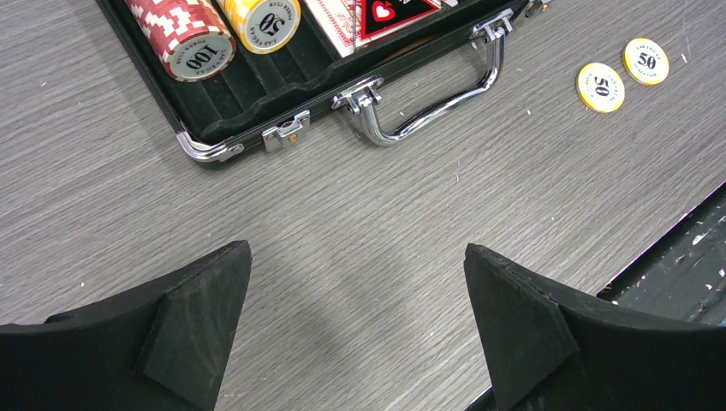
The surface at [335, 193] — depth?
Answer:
about 22.7 cm
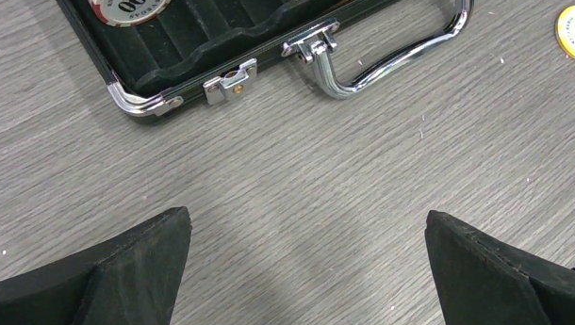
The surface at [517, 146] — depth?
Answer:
about 24.1 cm
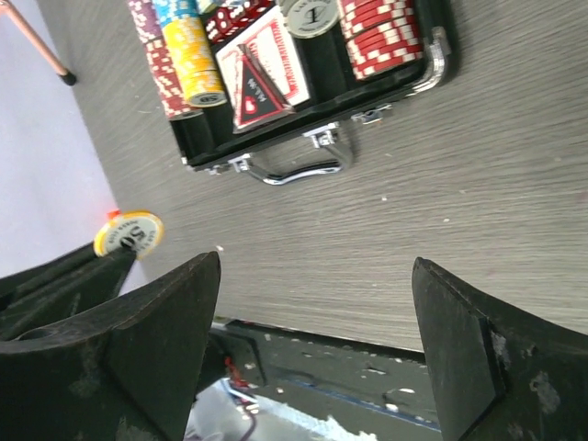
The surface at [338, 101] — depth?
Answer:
about 23.4 cm
